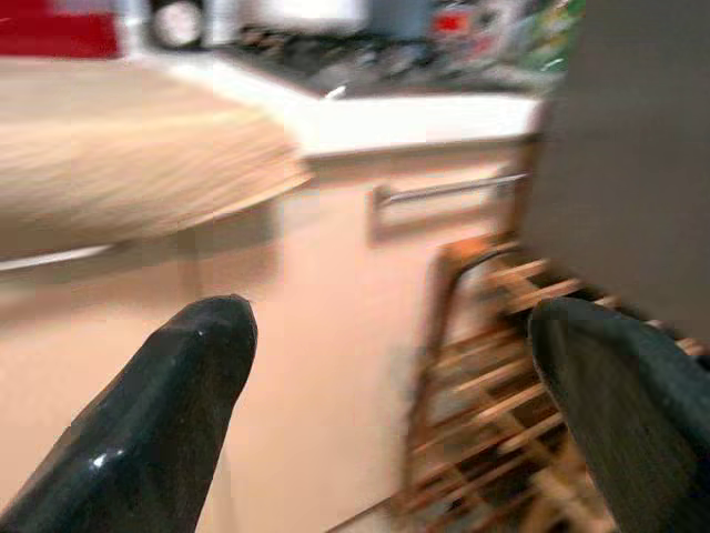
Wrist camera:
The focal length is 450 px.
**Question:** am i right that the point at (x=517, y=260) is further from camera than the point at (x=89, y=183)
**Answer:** yes

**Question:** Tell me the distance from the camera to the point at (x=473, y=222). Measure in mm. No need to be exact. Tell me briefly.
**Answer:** 594 mm from the camera.

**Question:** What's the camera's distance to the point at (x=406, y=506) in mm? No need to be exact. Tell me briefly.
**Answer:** Estimated at 844 mm.

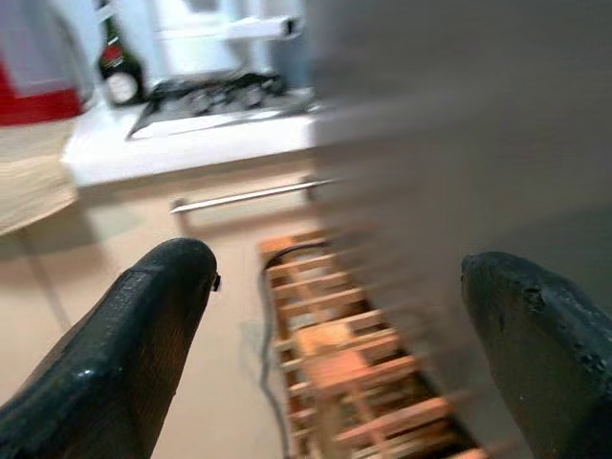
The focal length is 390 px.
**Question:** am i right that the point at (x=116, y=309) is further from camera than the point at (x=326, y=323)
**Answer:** no

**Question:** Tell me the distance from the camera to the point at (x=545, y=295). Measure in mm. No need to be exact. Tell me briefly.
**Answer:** 70 mm from the camera.

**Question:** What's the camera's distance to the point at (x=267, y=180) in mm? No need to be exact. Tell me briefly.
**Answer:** Estimated at 552 mm.

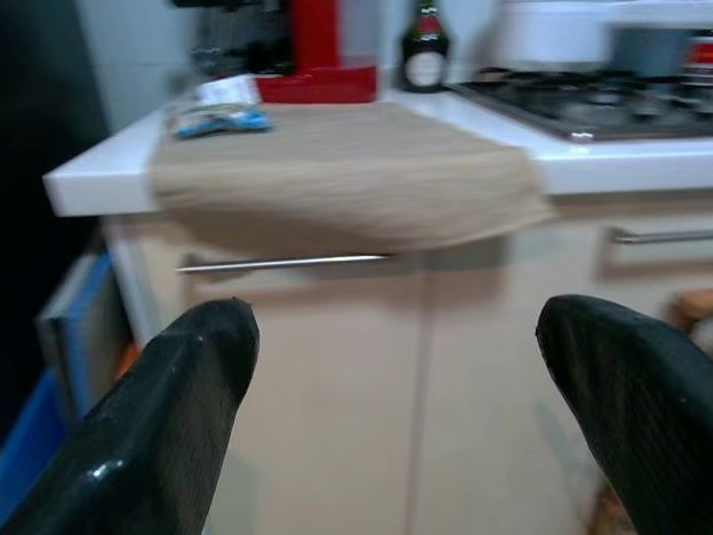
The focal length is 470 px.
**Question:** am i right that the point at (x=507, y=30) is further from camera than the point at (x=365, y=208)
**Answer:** yes

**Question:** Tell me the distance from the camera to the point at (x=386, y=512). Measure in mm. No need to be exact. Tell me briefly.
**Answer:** 678 mm from the camera.

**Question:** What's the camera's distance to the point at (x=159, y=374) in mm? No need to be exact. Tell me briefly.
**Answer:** Estimated at 67 mm.

